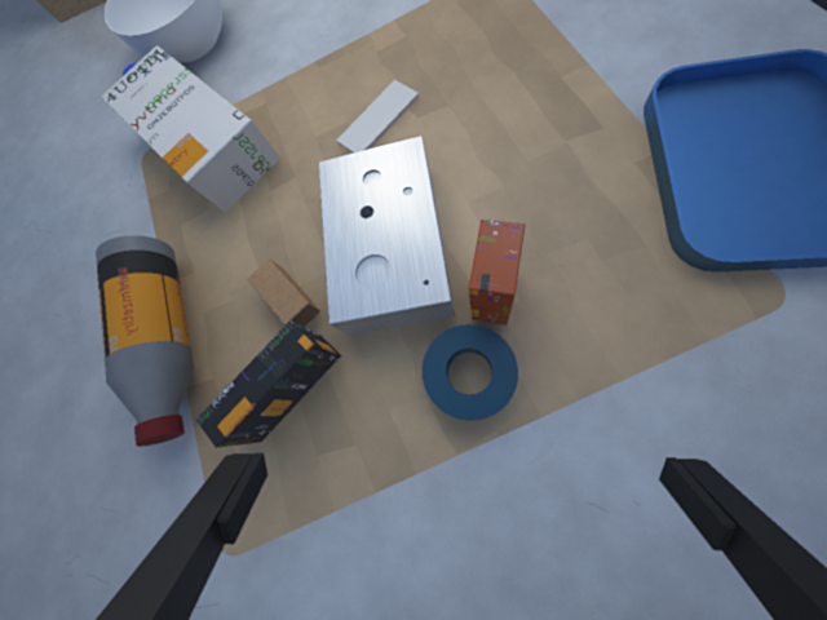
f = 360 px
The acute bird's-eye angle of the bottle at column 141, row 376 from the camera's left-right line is 69°.
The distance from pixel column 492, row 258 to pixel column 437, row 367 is 8.8 cm.
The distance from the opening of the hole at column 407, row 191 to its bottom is 0.3 cm.
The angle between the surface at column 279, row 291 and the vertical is 90°.
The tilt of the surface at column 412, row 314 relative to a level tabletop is 89°.
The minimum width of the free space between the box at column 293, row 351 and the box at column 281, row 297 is 1.7 cm.
